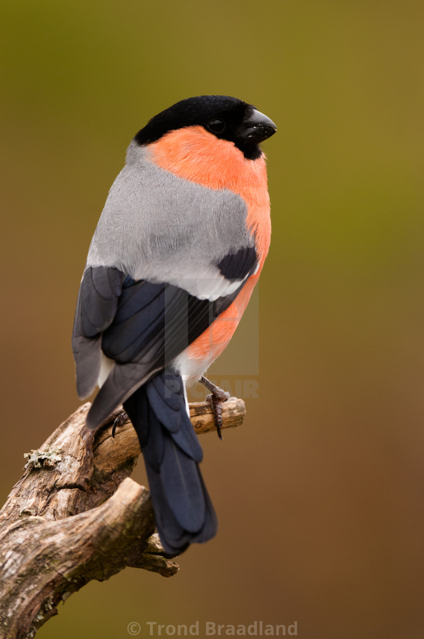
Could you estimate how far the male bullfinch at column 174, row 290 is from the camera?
26.3 centimeters
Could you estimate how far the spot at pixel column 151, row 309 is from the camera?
25.7 centimeters
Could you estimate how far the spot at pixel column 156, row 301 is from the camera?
25.9 centimeters
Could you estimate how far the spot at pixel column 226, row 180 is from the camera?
30.0 centimeters
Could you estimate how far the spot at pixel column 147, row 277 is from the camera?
26.6 centimeters
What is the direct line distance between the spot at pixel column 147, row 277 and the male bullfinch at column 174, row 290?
1.0 centimeters
